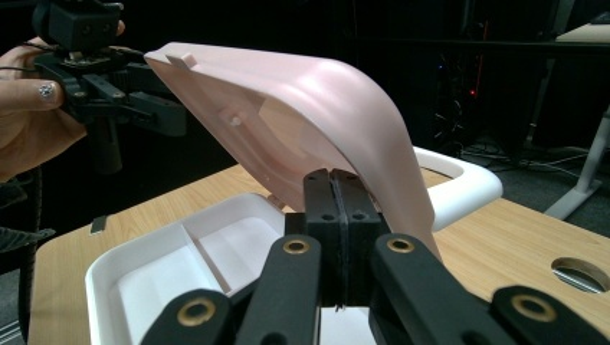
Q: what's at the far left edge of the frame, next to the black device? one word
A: Hand
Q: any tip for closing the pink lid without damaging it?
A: Hold it lightly by the edge and swing it down slowly, without forcing it.
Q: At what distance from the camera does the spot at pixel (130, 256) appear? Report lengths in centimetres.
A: 26.8
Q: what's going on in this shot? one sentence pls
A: A black gripper is at the raised pink lid of a white divided container on a wooden table, with someone's hand by another black device on the left.
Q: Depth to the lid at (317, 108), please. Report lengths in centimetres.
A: 8.4
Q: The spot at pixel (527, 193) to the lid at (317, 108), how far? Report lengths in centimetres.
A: 180.1
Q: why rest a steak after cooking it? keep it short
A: Resting helps the meat hold on to its juices when you cut it.
